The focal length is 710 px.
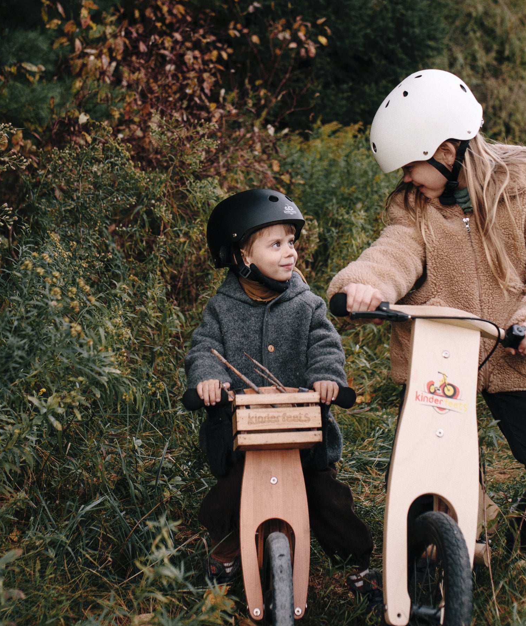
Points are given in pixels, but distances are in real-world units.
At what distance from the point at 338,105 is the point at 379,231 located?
3.24m

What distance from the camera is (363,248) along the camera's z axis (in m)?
5.33

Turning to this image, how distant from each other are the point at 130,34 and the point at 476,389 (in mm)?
5016

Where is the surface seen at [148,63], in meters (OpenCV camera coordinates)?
(-0.90, -1.96, 5.71)

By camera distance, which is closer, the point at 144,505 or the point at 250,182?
the point at 144,505

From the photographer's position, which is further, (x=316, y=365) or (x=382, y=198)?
(x=382, y=198)

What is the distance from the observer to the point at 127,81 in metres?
5.32

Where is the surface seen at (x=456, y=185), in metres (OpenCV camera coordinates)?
(0.75, -0.49, 2.76)

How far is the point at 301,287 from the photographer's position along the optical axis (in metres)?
2.90

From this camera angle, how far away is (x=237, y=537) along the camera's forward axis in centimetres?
284

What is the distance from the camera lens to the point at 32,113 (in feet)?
15.3

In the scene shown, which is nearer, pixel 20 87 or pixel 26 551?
pixel 26 551

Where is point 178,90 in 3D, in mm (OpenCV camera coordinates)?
(-694, -1822, 5923)

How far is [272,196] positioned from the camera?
2859mm

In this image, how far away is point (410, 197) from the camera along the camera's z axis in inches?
113

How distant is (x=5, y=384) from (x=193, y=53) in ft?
12.8

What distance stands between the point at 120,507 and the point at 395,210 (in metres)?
1.75

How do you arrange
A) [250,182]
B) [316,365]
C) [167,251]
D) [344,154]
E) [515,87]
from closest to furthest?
[316,365] → [167,251] → [250,182] → [344,154] → [515,87]

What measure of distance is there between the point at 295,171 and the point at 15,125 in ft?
7.20

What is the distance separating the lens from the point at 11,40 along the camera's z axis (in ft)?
16.5

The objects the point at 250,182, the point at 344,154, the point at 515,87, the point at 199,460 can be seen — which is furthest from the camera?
the point at 515,87

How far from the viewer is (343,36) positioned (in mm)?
8817

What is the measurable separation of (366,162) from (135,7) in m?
2.63
